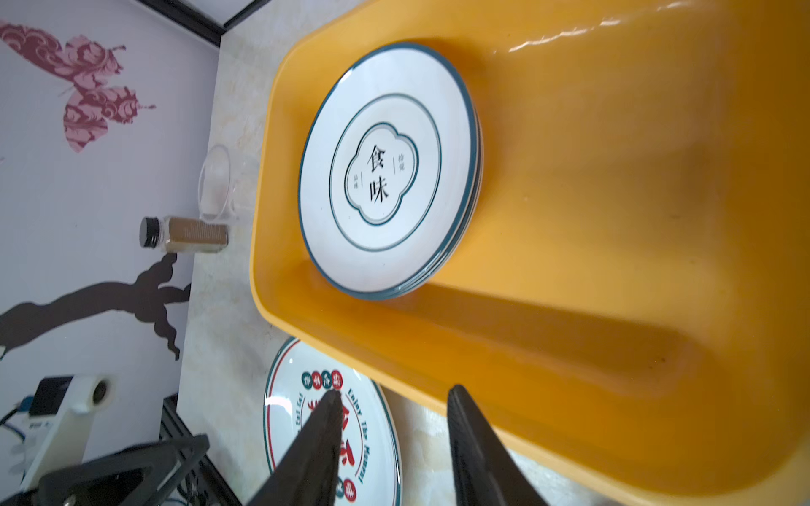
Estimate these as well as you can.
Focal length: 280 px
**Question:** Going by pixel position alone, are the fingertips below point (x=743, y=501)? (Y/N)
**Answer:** N.

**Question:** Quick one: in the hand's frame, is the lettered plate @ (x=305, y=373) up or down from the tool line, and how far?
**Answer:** It's 18.8cm down.

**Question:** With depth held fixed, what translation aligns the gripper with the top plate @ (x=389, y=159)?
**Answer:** Roughly 0.1cm left and 3.7cm up.

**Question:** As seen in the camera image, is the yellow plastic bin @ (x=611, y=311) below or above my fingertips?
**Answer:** The yellow plastic bin @ (x=611, y=311) appears above the fingertips in the camera image.

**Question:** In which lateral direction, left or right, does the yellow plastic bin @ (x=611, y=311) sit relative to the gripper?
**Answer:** From what I can see, right.

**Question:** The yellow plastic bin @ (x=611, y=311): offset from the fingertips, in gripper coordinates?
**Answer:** It's 13.0cm right, 2.3cm down and 6.9cm forward.

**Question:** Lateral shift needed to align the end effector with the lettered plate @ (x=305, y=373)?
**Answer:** Maybe 10.0cm left.

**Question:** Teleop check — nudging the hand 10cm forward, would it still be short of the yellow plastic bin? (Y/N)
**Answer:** N

